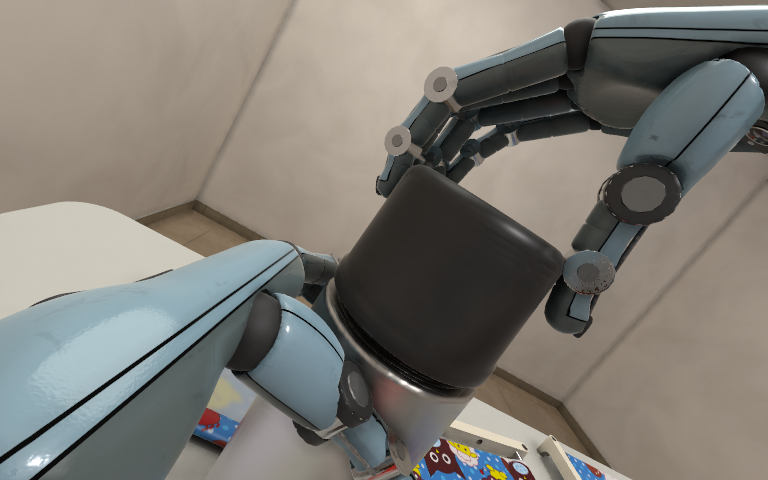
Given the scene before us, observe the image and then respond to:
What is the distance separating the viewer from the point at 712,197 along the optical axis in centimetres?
242.8

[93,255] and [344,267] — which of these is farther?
[93,255]

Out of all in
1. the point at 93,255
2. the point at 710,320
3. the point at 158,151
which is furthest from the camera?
the point at 710,320

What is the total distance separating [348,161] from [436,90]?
2128mm

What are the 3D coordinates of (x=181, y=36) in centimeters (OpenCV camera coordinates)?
(-76.2, -76.6, 123.8)

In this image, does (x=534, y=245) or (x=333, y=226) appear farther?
(x=333, y=226)

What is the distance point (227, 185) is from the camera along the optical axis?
2.224 meters

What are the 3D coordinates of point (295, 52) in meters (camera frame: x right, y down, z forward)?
(-0.543, -1.151, 2.019)

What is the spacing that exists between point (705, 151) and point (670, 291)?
3305 mm

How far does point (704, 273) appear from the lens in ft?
8.017

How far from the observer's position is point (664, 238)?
250.2 cm

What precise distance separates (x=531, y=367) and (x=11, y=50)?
328.3cm

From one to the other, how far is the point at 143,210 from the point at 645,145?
206.0 cm

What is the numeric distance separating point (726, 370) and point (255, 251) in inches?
118.97

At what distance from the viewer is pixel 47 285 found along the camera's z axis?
1.028 feet

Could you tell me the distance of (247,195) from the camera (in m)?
2.250

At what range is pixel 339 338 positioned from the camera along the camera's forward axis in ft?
0.459

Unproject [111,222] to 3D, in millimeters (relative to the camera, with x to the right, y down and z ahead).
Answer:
(-369, -24, 446)

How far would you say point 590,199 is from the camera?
7.822 feet

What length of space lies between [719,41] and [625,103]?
4.1 centimetres

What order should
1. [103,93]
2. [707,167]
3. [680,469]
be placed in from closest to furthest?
[707,167]
[103,93]
[680,469]

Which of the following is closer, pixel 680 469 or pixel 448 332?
pixel 448 332

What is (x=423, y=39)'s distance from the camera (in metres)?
2.035
